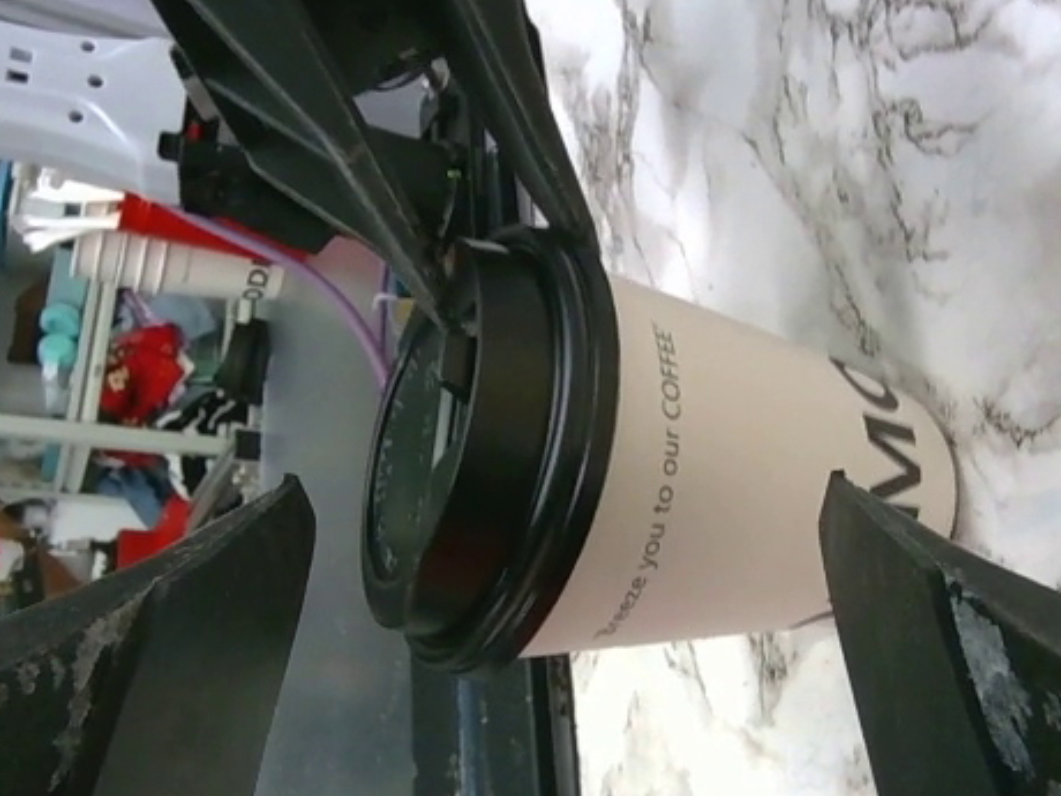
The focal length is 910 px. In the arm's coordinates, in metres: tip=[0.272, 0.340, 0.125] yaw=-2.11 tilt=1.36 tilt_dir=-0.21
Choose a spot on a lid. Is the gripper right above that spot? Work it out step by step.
Lid: pixel (490, 457)
Spot straight below the gripper: (577, 509)
Offset right in the image ≈ -0.004 m
Offset up in the image ≈ 0.008 m
Image right, in the arm's axes = (cos(yaw), sin(yaw)) = (cos(-2.11), sin(-2.11)) = (-0.513, -0.858)
Image up, in the arm's axes = (-sin(yaw), cos(yaw)) = (0.858, -0.513)
Move = offset right × image right + offset up × image up = -0.004 × (-0.513, -0.858) + 0.008 × (0.858, -0.513) = (0.009, -0.001) m
Target = tip + move = (0.272, 0.340) + (0.009, -0.001) = (0.281, 0.339) m
Distance to move = √(0.009² + (-0.001)²) = 0.009 m
Lined up (within 0.02 m)? 0.009 < 0.02, so yes
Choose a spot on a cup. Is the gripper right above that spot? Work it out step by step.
Cup: pixel (603, 462)
Spot straight below the gripper: (577, 509)
Offset right in the image ≈ 0.005 m
Offset up in the image ≈ 0.008 m
Image right, in the arm's axes = (cos(yaw), sin(yaw)) = (cos(-2.11), sin(-2.11)) = (-0.513, -0.858)
Image up, in the arm's axes = (-sin(yaw), cos(yaw)) = (0.858, -0.513)
Move = offset right × image right + offset up × image up = 0.005 × (-0.513, -0.858) + 0.008 × (0.858, -0.513) = (0.004, -0.008) m
Target = tip + move = (0.272, 0.340) + (0.004, -0.008) = (0.276, 0.332) m
Distance to move = √(0.004² + (-0.008)²) = 0.009 m
Lined up (within 0.02 m)? 0.009 < 0.02, so yes
